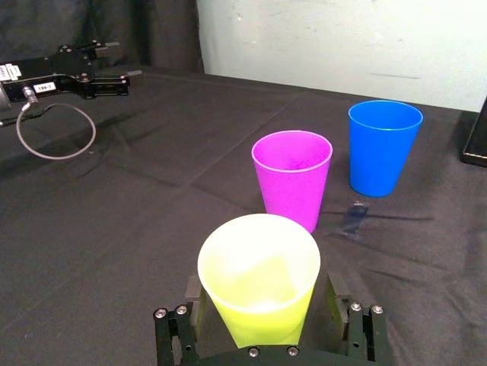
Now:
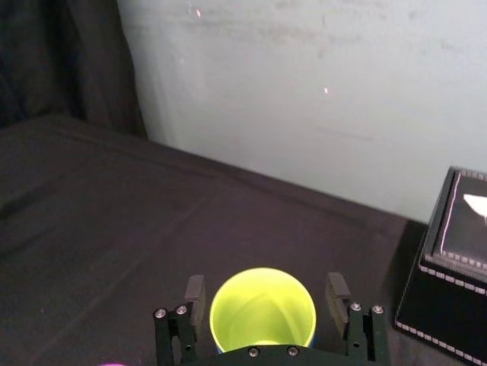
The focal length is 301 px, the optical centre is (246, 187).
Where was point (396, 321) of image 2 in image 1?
[464, 153]
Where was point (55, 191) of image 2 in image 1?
[156, 106]
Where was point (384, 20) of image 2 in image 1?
out of view
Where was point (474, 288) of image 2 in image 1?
out of view
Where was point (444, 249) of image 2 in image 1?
out of view
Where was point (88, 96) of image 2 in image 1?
[155, 51]
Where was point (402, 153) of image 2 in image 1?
[446, 88]
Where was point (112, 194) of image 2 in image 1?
[206, 106]
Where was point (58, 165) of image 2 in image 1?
[150, 92]
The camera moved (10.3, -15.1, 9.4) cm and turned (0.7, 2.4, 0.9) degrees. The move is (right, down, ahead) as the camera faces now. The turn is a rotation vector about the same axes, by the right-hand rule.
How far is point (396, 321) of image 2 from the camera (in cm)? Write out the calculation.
Same point in image 1: (464, 153)
Lens distortion: small
Corrected for the turn = (464, 153) rotated by (-0.7, -2.4, -0.9) degrees = (445, 154)
Disparity in y = 154 - 321 = -167 px
Pixels from centre = 154 - 187 = -33 px
Depth = (focal length * move down - pixels from centre * move ahead) / disparity = (301 * (-15.1) - (-33) * 9.4) / (-167) = (-4545.1 - (-310.2)) / (-167) = -4234.9 / (-167) = 25.4 cm
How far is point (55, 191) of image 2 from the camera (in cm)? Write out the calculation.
Same point in image 1: (156, 106)
Lens distortion: small
Corrected for the turn = (156, 106) rotated by (-0.7, -2.4, -0.9) degrees = (141, 110)
Disparity in x = 141 - 55 = 86 px
Pixels from centre = 141 - 246 = -105 px
Depth = (focal length * move right - pixels from centre * move ahead) / disparity = (301 * 10.3 - (-105) * 9.4) / 86 = (3100.3 - (-987)) / 86 = 4087.3 / 86 = 47.5 cm
